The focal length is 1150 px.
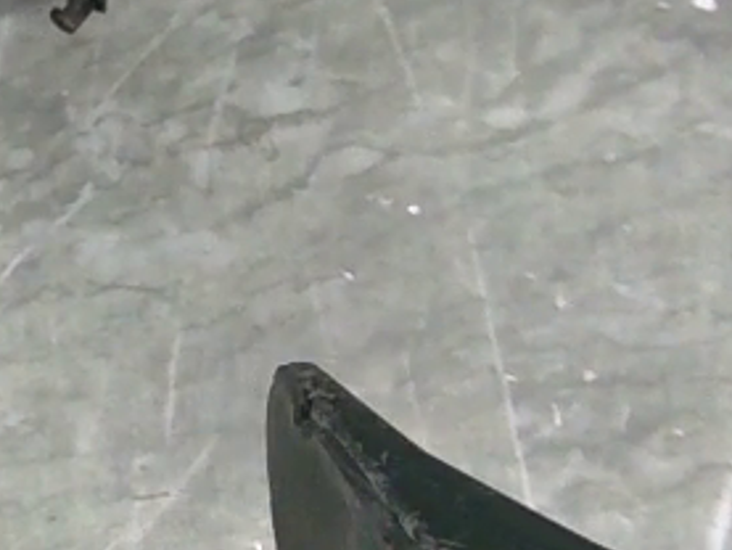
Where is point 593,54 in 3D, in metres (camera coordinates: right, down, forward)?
(0.050, -0.051, 0.279)

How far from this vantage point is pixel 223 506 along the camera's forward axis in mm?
324

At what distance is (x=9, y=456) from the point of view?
346 mm

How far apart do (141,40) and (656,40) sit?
13.2 cm

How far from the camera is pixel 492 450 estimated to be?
29.8 centimetres

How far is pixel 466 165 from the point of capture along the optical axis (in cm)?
29.1

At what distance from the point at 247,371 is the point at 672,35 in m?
0.134

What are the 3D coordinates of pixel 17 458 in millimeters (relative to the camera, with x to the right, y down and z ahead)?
(-108, 58, 346)

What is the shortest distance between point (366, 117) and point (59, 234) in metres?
0.099

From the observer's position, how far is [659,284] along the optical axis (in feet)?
0.922

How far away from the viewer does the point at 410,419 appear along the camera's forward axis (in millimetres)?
303

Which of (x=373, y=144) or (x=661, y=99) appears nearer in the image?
(x=661, y=99)

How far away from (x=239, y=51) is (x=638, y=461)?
0.141m

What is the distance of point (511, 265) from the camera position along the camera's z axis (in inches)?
11.44

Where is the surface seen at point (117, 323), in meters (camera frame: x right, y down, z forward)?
(-0.072, 0.014, 0.328)

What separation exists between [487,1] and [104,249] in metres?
0.126

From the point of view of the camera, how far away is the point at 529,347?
292mm

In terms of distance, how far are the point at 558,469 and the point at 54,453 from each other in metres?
0.147

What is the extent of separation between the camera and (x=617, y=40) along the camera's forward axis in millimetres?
277
